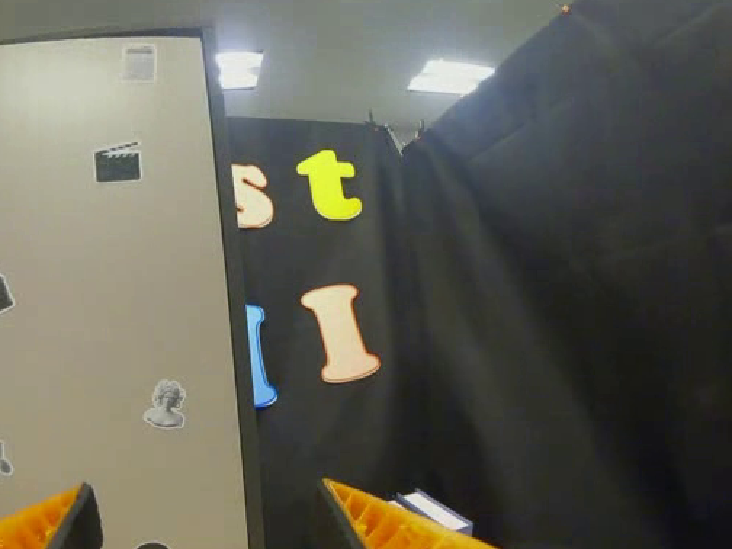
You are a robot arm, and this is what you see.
Q1. What's the depth of the tall light grey cabinet at (70,328) in this frame?
A1. About 0.30 meters.

Q2. What's the z-distance of the spot at (308,263) from the camera?
A2. About 1.26 meters.

Q3. From the camera, how far is the spot at (448,350)?
A3. About 1.12 meters.

Q4. If you measured from the camera, would the spot at (459,7) or the spot at (150,144) be closer?
A4. The spot at (150,144).

Q5. Could you work out the distance between the spot at (333,400) and the tall light grey cabinet at (70,328)?
A5. About 0.91 meters.

